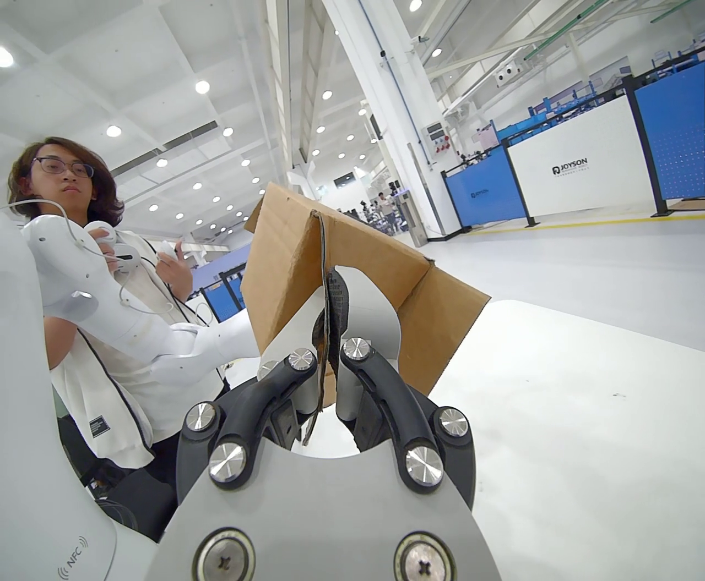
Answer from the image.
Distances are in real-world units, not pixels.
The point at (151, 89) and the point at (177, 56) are 0.6 m apart.
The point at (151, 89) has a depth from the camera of 3.4 m.
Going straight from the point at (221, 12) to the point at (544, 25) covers 4.5 m.
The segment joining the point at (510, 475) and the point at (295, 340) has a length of 0.4 m.
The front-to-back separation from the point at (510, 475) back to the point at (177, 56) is 2.8 m.
